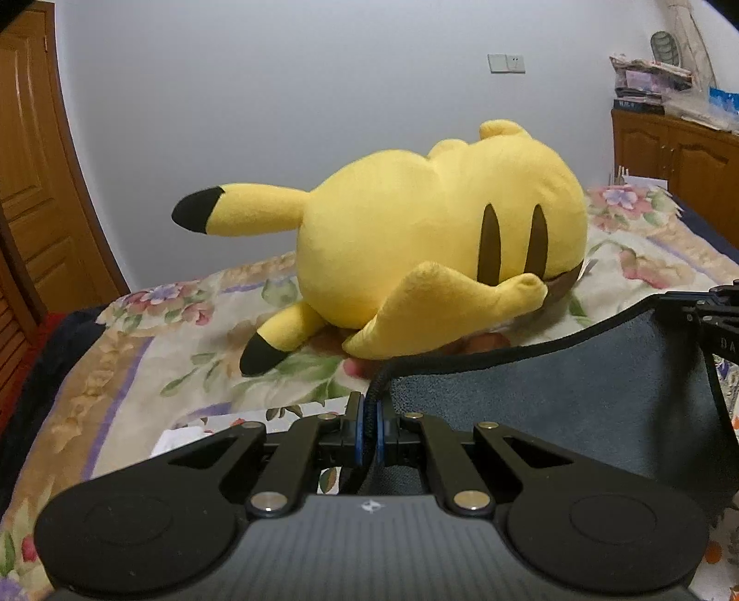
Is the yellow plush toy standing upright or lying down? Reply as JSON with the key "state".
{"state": "lying down"}
Tell me how far into the scene the flowery blanket at (138, 364) sits, measured from the camera.
459 mm
what is distance of pixel (294, 29) to the camera
965 mm
From where this photo was taken, how far away is the spot at (512, 63)?
1079 mm
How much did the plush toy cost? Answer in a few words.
Can't tell from the photo.
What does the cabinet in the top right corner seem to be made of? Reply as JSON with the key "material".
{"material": "wood"}
